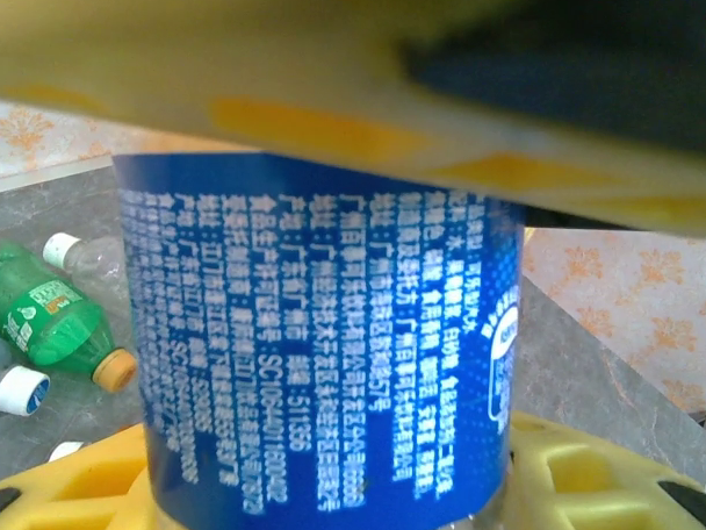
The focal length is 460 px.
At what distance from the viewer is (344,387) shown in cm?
4.9

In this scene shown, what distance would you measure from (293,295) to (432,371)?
0.02 metres

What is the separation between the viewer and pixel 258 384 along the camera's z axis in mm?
49

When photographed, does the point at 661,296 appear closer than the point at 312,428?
No

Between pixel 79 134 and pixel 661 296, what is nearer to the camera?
pixel 79 134

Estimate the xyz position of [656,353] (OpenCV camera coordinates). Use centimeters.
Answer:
(41.6, 12.2, 62.7)

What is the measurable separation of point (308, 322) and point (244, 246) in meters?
0.01

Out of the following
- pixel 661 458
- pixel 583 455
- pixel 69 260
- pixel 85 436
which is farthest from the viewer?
pixel 661 458

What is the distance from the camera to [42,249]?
16.97 inches

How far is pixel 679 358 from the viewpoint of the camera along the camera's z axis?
610 mm

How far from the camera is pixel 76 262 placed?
0.39 meters

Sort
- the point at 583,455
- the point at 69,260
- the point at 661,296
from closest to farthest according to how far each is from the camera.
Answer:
the point at 583,455 < the point at 69,260 < the point at 661,296

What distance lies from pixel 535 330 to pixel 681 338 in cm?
20.2

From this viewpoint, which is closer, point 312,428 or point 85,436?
point 312,428

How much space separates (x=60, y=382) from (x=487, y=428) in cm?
39.9

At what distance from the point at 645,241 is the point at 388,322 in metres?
0.65

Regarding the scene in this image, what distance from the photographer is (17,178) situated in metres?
0.48

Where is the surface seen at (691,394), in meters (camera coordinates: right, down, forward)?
(0.455, 0.174, 0.616)

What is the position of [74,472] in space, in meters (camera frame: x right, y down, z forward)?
(-0.041, 0.031, 0.066)

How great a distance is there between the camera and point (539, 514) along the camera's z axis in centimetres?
5.7

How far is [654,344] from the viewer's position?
0.62 metres

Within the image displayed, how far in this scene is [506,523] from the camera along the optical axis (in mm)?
67

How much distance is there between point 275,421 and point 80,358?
0.36 m
